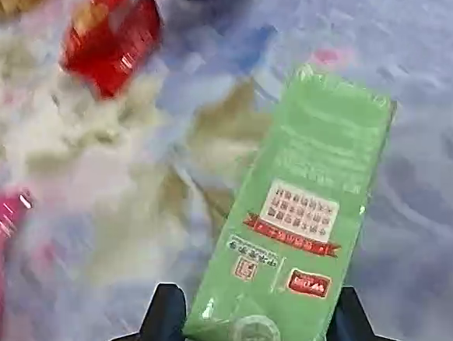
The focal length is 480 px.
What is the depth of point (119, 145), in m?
0.22
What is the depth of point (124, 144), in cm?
22.2
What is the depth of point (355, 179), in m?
0.12
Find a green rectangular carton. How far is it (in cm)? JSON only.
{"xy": [269, 292], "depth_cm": 10.6}
